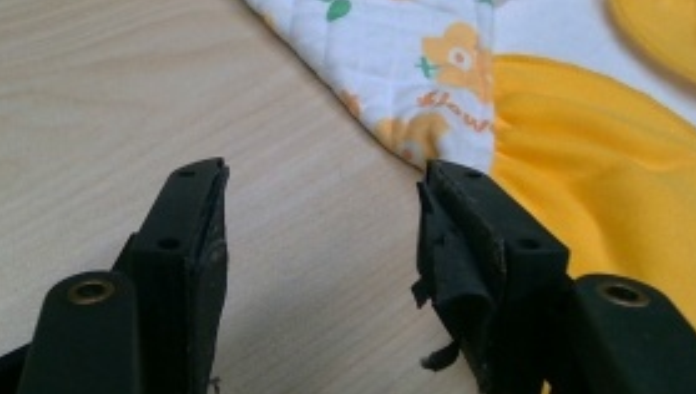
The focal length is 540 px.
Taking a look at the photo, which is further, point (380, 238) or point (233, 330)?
point (380, 238)

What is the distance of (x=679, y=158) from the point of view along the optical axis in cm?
17.0

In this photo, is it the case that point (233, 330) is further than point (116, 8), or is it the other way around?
point (116, 8)

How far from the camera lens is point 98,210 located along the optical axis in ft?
0.425

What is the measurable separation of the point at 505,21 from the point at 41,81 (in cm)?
15.7

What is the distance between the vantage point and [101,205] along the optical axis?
0.429 feet

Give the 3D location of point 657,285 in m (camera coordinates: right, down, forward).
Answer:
(0.074, 0.021, 0.141)

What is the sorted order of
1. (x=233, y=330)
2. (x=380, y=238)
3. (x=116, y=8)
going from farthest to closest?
(x=116, y=8) > (x=380, y=238) > (x=233, y=330)

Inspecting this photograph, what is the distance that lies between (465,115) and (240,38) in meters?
0.075

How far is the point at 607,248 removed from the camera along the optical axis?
146 mm

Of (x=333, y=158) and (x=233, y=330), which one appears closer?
(x=233, y=330)

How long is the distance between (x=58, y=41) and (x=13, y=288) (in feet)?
0.265

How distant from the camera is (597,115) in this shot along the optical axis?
172mm

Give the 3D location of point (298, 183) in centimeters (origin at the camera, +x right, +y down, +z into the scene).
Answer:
(-1.4, -0.4, 14.8)

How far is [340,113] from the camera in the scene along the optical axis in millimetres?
165

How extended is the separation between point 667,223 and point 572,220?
0.96 inches

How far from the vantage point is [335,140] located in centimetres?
15.9

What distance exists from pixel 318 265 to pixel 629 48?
147 mm

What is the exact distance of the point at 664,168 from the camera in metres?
0.167

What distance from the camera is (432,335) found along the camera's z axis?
0.134 m

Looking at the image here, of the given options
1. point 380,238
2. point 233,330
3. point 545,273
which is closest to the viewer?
point 545,273

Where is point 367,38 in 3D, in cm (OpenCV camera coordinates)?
(0.6, -5.1, 17.4)

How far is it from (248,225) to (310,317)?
0.028 meters
